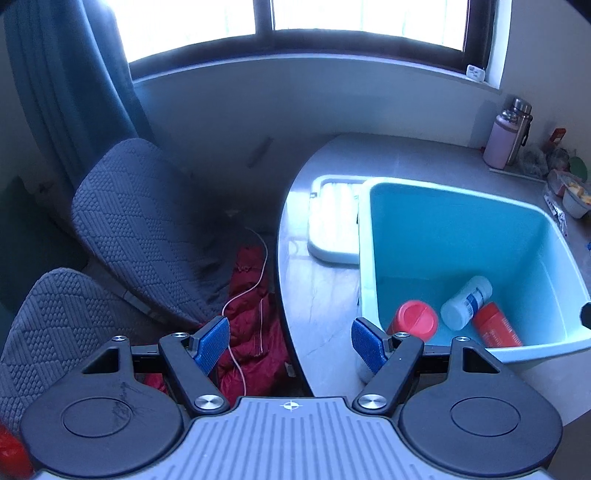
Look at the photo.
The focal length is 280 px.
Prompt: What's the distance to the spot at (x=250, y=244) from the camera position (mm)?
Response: Roughly 850 mm.

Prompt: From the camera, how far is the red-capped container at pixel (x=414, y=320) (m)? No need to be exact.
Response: 0.27 m.

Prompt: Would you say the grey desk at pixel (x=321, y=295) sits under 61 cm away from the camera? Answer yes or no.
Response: yes

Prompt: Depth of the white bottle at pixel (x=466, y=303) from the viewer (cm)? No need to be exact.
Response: About 34 cm from the camera.

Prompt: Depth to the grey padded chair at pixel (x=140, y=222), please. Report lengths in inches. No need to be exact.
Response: About 22 in from the camera.

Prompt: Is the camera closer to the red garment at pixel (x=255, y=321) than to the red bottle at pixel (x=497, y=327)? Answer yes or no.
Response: no

